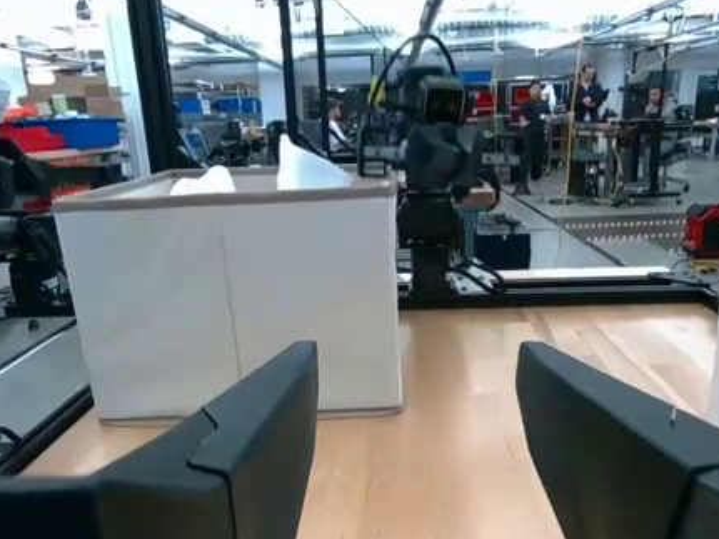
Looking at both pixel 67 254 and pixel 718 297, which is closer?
pixel 67 254

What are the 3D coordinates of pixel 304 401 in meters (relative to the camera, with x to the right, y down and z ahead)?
(-0.009, 0.022, 0.091)

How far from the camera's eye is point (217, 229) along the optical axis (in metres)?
0.459

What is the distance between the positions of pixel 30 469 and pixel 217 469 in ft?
1.664

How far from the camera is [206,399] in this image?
0.511 metres

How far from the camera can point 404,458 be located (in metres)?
0.445

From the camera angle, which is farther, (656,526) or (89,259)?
(89,259)

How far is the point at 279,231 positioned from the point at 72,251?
184mm

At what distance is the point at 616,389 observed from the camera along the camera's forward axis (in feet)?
0.263

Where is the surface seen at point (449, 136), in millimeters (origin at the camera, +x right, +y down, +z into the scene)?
(97, -143, 578)

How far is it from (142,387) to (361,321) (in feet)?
0.723

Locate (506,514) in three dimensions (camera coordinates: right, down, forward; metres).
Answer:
(0.105, 0.175, 0.377)

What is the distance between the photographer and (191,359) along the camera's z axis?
1.635 feet

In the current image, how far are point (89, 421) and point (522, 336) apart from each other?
0.495 meters

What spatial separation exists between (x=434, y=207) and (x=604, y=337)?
268mm

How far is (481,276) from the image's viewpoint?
830 mm

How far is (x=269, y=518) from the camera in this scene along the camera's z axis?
0.073 metres

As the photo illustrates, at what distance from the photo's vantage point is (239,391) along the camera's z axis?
0.264ft

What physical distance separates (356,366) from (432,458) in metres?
0.106

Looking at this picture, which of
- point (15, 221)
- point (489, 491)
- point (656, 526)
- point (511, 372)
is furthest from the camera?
point (15, 221)

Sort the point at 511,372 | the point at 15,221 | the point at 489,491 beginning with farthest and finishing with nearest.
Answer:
1. the point at 15,221
2. the point at 511,372
3. the point at 489,491

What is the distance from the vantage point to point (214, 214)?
0.455 m
